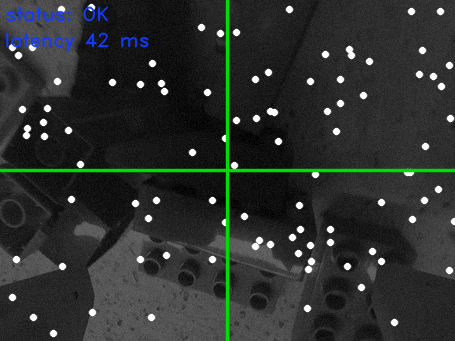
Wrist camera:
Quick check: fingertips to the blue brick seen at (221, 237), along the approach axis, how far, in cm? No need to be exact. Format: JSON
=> {"answer_cm": 2}
